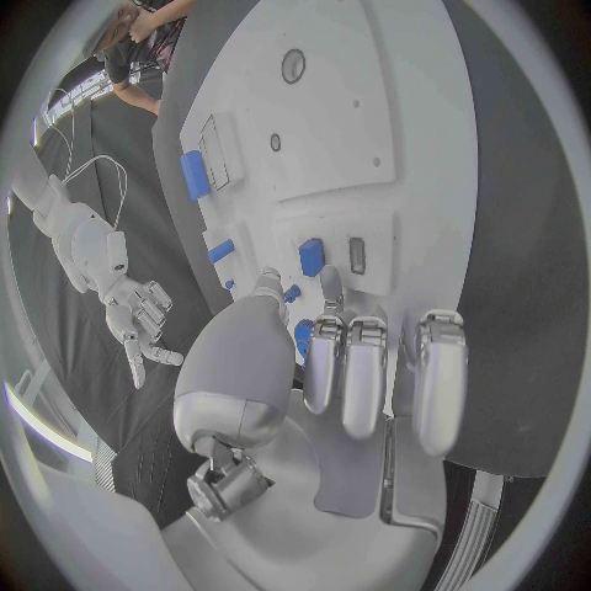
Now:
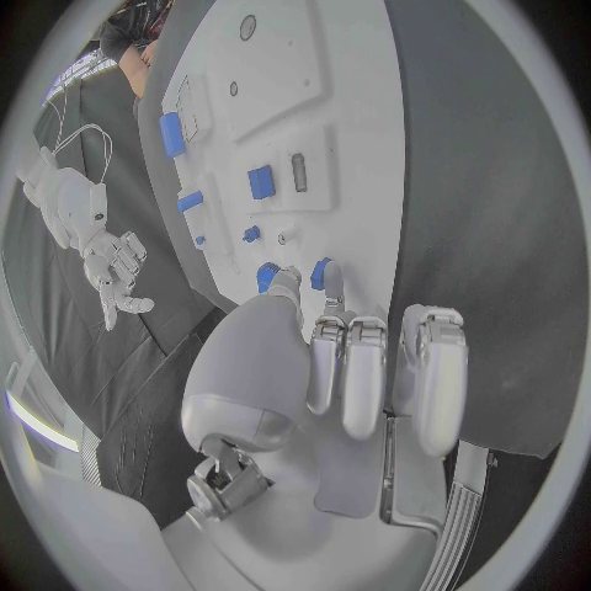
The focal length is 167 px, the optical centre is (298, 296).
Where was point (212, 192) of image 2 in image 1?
[244, 243]
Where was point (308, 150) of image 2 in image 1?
[370, 236]
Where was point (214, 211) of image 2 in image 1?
[249, 264]
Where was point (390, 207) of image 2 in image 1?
[446, 300]
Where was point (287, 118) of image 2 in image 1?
[343, 190]
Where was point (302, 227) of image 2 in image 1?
[352, 300]
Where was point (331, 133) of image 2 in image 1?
[396, 219]
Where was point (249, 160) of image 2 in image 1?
[296, 228]
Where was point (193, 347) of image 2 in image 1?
hidden
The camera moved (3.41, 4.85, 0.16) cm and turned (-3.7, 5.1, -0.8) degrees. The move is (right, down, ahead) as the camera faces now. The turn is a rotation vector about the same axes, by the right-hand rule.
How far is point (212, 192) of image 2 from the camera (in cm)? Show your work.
Same point in image 1: (244, 243)
Lens distortion: too large to triangulate
Depth by eye ~ 20.1 cm
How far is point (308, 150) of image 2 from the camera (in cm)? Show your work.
Same point in image 1: (370, 236)
Lens distortion: too large to triangulate
Depth by eye ~ 10.9 cm
